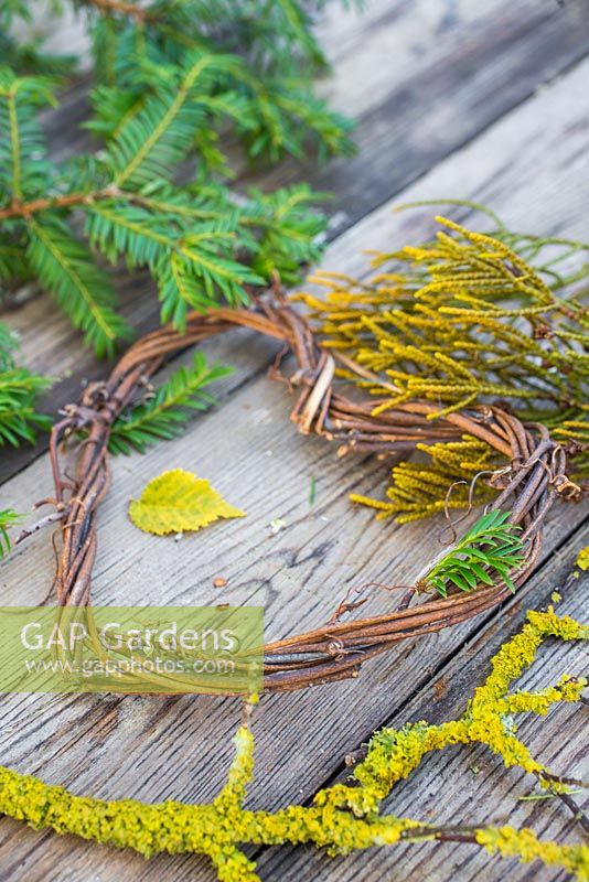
Question: From where this photo was taken, how far away is the green foliage sprig at pixel column 167, row 408?
[1] 201.8 cm [2] 53.5 cm [3] 103.9 cm
Answer: [2] 53.5 cm

Question: Which is closer to the camera if you compare the spot at column 186, row 31 and the yellow birch leaf at pixel column 179, row 504?
[1] the spot at column 186, row 31 [2] the yellow birch leaf at pixel column 179, row 504
Answer: [2] the yellow birch leaf at pixel column 179, row 504

Question: Tell me the distance from the viewpoint to the woven twig wreath at pixel column 332, row 423.
[1] 26.8 cm [2] 172.2 cm [3] 92.6 cm [4] 49.8 cm
Answer: [4] 49.8 cm

Question: Give the depth of the spot at column 327, row 122 relative to the camera.
[1] 60.9 cm [2] 30.5 cm
Answer: [1] 60.9 cm

Question: Work out how far the spot at column 378, row 47 is from the camera's viewpoint.
[1] 68.9 cm [2] 45.1 cm
Answer: [1] 68.9 cm

